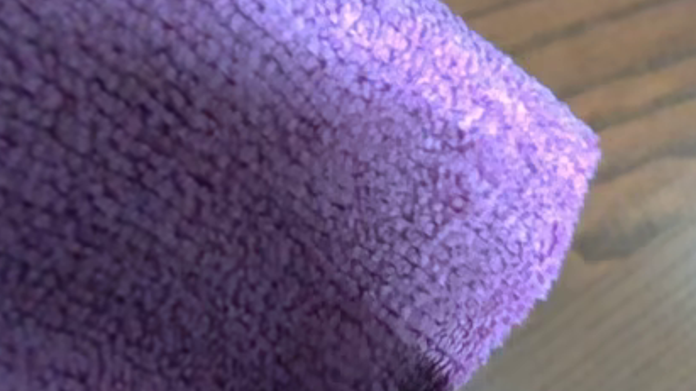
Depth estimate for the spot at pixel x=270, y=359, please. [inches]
4.3 inches
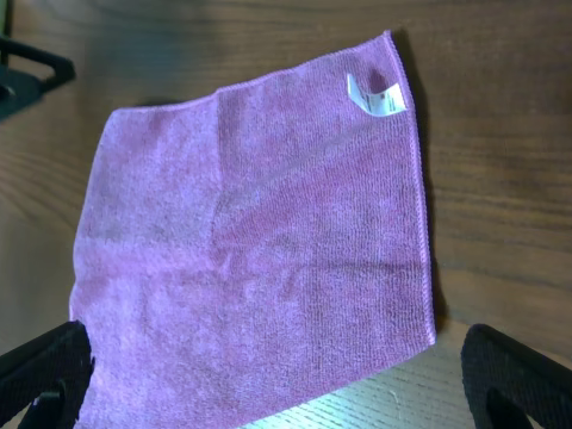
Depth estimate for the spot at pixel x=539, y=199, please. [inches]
7.6 inches
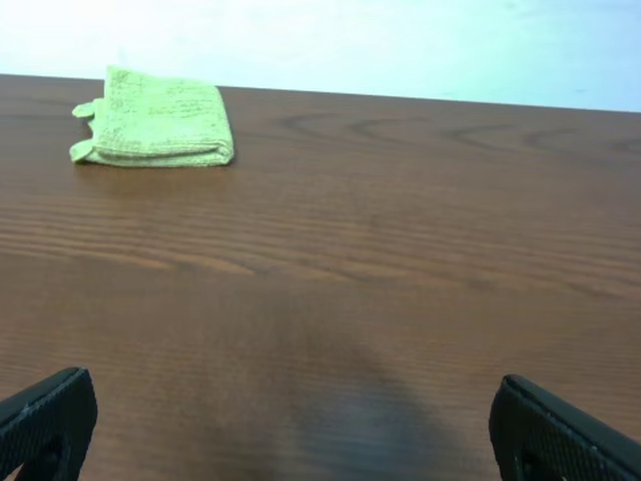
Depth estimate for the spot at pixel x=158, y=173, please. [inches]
16.2 inches
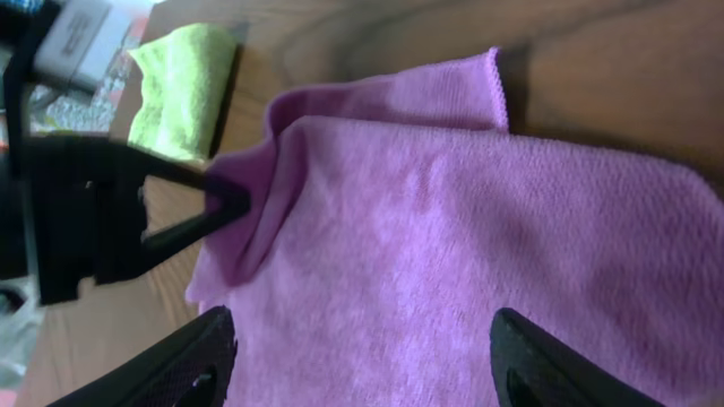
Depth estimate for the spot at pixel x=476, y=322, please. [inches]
5.6 inches
